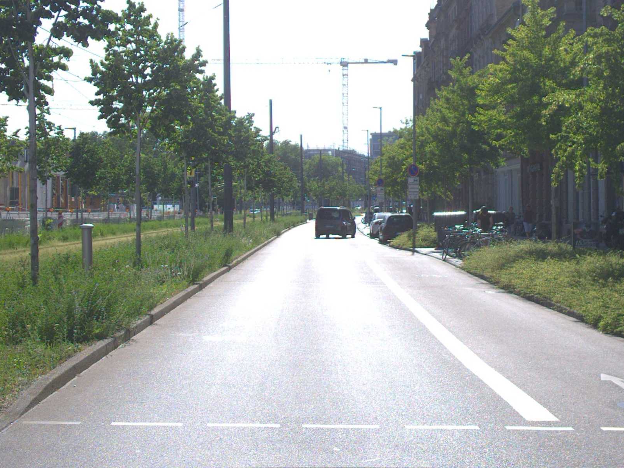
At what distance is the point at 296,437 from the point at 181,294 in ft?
41.9

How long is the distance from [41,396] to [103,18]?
23.0 feet

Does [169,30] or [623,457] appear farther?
[169,30]

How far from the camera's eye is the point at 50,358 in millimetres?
12402

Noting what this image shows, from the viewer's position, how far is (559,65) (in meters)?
36.3

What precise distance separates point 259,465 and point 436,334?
30.5ft

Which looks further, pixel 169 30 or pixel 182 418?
pixel 169 30

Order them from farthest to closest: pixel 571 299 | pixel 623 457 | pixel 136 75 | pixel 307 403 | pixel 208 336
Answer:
pixel 136 75 → pixel 571 299 → pixel 208 336 → pixel 307 403 → pixel 623 457

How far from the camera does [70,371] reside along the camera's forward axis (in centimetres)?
1184

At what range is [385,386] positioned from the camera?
12.0 metres

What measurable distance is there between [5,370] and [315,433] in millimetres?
3484

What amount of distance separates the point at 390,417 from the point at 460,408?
2.55ft

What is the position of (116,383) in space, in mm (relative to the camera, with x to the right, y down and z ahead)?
(-1723, 1312, 11803)

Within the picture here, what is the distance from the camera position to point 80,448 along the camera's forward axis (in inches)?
340

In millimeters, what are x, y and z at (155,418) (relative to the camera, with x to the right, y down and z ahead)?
(-1151, 1345, 9827)

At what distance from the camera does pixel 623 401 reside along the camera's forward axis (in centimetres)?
1131

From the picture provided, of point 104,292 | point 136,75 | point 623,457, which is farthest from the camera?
point 136,75

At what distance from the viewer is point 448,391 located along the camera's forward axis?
1173cm

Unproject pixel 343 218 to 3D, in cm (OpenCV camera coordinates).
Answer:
(183, -85, 7684)

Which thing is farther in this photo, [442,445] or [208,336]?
[208,336]

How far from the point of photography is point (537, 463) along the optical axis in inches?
325

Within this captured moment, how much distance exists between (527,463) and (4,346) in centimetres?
650

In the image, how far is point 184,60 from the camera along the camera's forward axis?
26.3 meters
